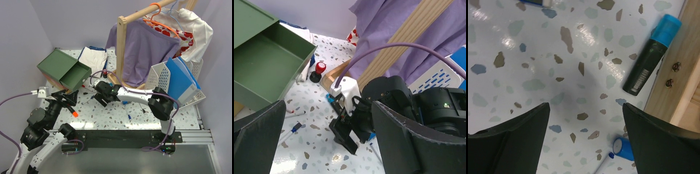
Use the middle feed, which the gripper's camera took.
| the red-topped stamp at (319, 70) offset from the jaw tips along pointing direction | 29.9 cm |
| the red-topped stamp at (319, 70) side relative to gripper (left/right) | left |
